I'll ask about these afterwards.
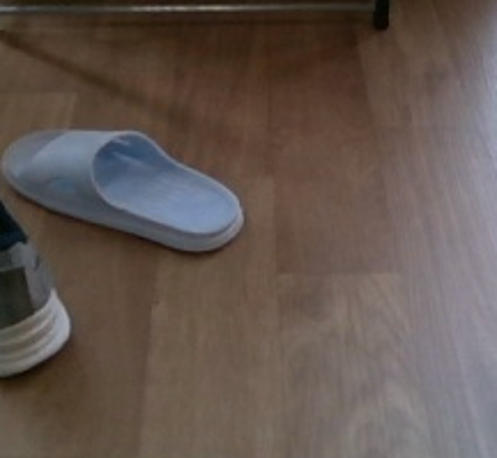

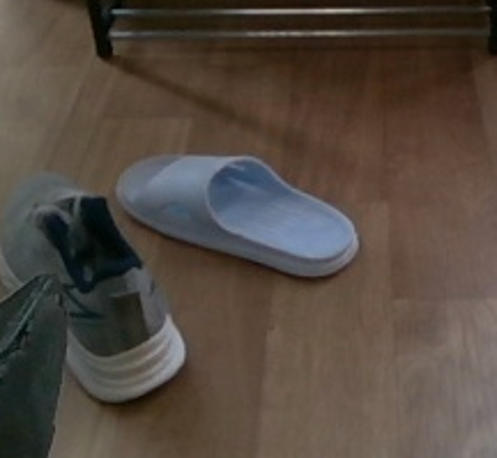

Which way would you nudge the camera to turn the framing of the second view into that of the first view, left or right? Right.
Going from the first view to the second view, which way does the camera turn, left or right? Left.
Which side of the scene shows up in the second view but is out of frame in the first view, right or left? Left.
